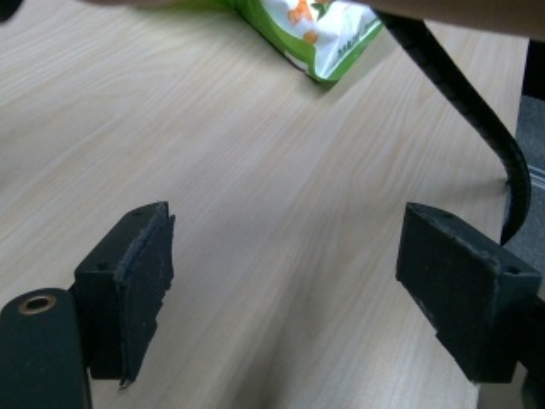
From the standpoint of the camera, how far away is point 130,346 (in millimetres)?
70

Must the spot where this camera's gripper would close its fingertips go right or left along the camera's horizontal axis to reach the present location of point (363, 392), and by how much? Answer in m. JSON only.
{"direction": "right", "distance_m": 0.032}

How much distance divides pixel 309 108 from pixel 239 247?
0.121 meters

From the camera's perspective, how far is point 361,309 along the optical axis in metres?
0.168

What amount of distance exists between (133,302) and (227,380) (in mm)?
86

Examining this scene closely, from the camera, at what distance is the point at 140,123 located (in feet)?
0.733

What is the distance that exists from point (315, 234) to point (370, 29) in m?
0.177

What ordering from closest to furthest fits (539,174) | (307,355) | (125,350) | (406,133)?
(125,350) → (307,355) → (406,133) → (539,174)

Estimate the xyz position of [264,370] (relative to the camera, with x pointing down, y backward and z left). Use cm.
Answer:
(6.6, -14.6, 0.3)

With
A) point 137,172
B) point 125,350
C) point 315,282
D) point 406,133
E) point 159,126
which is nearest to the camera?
point 125,350

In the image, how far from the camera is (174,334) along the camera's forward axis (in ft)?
0.491

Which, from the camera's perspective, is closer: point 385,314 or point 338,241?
point 385,314

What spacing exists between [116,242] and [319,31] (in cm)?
21.9

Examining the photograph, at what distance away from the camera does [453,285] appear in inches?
3.25

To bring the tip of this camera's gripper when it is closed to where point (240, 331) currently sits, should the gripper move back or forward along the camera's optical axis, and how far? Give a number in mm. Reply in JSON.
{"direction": "forward", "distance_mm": 41}

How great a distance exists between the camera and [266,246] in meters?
0.182

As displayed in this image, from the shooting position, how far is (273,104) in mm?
251

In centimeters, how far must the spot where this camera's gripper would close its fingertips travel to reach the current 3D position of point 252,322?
6.2

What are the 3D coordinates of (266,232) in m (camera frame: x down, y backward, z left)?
(0.014, -0.186, 0.003)

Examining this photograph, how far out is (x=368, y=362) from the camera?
0.154 metres

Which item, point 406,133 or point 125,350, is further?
point 406,133

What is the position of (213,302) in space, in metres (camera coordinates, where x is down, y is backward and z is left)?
(0.043, -0.160, 0.026)

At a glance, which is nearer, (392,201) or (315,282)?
(315,282)

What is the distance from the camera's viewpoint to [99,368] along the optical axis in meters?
0.070

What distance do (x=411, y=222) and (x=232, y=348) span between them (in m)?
0.090

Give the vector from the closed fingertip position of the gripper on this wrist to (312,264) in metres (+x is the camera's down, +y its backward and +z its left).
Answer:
(0.021, -0.065, -0.015)

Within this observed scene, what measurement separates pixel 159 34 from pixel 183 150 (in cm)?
13.3
